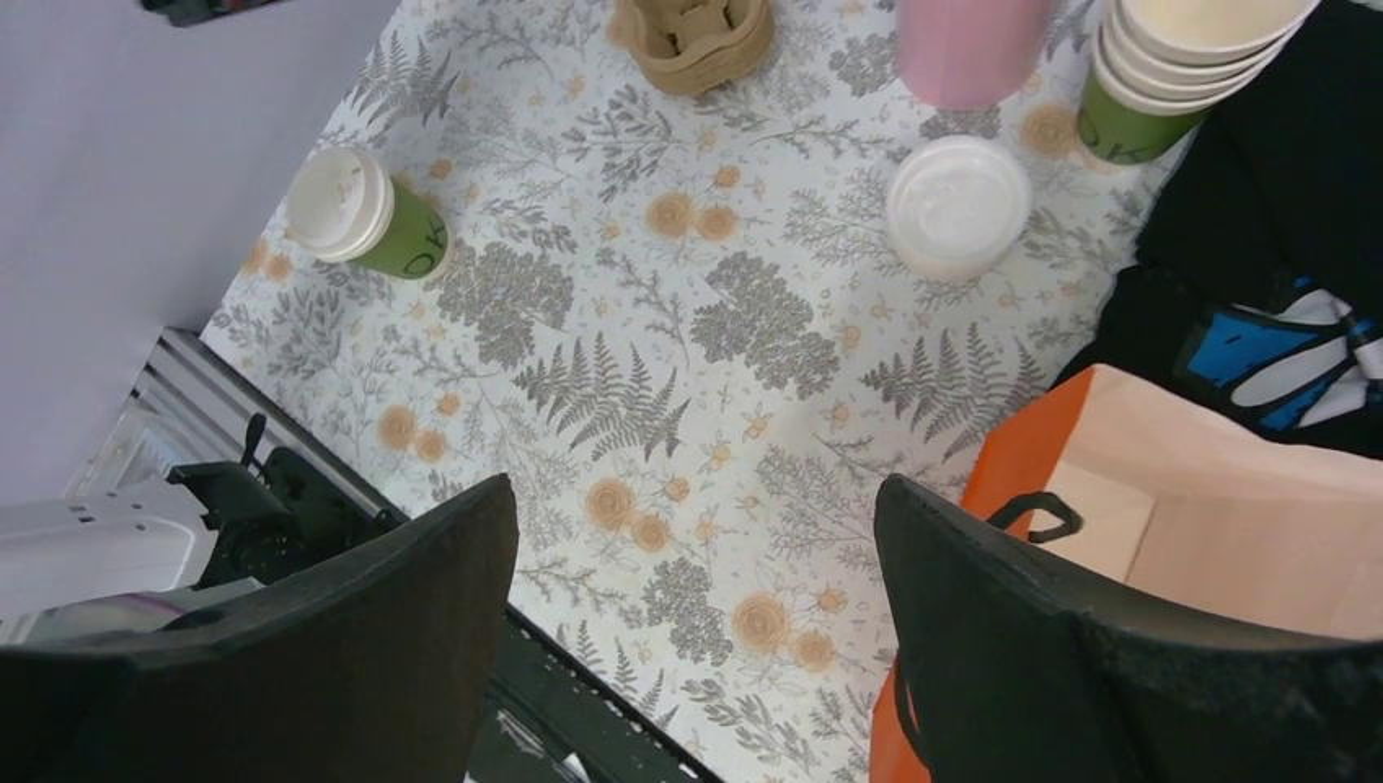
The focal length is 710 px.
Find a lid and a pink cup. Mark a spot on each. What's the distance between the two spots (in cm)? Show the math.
Lid: pixel (963, 188), depth ≈ 47.7 cm
Pink cup: pixel (967, 39), depth ≈ 44.7 cm
Offset in the image plane ≈ 8.6 cm
Depth offset = 47.7 − 44.7 = 3.0 cm
Distance = √(offset in the image plane² + depth offset²) = √(8.6² + 3.0²) = 9.1 cm
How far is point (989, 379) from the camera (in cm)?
49.4
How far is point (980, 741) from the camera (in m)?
0.092
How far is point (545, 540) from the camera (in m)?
0.570
